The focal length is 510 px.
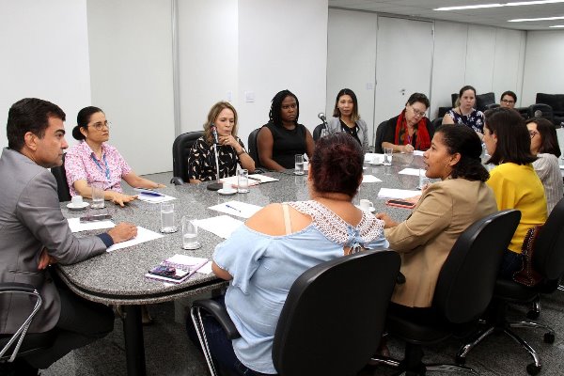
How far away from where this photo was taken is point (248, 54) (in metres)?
6.01

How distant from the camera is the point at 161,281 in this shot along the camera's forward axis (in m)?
1.72

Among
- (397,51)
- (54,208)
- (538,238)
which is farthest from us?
(397,51)

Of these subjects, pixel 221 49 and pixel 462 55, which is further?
pixel 462 55

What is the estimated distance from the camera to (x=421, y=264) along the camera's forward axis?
79.4 inches

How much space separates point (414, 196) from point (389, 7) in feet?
20.9

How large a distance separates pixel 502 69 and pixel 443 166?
11.9m

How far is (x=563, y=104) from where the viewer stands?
12.3 m

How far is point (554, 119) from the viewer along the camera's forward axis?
36.5ft

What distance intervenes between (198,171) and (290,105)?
3.44 feet

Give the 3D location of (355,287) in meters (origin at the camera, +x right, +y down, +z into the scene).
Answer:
(0.21, 0.28, 1.41)

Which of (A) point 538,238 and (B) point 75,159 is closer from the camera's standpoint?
(A) point 538,238

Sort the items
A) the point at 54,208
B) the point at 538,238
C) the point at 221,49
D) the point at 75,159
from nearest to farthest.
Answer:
the point at 54,208
the point at 538,238
the point at 75,159
the point at 221,49

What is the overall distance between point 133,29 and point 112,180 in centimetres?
381

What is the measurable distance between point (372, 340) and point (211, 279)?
58 cm

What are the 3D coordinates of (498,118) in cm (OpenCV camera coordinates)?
(109, -35, 255)

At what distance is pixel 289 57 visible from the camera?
6.41 m

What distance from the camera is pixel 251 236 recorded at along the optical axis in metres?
1.48

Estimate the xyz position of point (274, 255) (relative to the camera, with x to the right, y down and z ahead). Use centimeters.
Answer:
(-2, 19, 145)

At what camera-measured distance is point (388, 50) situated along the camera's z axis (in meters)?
9.56

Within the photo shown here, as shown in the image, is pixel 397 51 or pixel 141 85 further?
pixel 397 51

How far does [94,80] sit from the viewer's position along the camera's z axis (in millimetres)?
6145

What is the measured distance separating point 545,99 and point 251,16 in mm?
9518
